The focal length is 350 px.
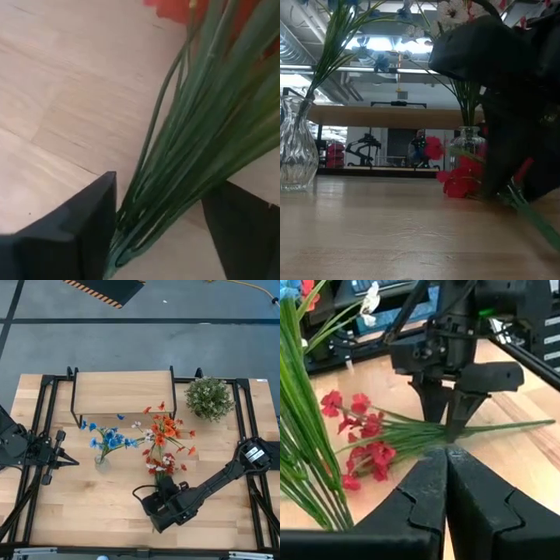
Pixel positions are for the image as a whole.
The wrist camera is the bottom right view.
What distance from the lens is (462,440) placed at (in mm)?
477

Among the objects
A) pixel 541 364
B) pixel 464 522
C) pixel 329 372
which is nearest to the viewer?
pixel 464 522

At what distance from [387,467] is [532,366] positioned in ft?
1.107

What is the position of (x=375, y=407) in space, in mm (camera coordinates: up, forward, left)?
(22, 595, 77)

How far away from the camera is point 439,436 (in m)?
0.469

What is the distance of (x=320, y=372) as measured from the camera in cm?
76.3

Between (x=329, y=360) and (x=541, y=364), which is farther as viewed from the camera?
(x=329, y=360)

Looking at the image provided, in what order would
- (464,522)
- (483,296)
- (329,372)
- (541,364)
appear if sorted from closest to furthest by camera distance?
(464,522) → (483,296) → (541,364) → (329,372)

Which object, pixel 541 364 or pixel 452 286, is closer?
pixel 452 286

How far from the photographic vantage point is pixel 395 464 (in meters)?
0.458

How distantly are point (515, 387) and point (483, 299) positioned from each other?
0.107 metres

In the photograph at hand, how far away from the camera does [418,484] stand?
79 millimetres

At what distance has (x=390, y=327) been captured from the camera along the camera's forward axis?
2.526 ft

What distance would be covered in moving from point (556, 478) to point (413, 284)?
847mm

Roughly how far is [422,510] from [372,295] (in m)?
0.314

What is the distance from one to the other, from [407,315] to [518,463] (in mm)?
458

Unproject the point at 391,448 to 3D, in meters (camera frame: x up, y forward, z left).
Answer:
(-0.036, 0.450, 0.037)

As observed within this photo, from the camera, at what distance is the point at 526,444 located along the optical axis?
449 millimetres

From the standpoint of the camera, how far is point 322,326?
665 mm

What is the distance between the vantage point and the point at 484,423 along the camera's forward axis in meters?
0.502

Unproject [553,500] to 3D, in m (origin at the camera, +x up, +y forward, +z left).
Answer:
(-0.083, 0.368, -0.137)

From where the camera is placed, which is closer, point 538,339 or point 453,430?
point 453,430

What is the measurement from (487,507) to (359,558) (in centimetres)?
3.8
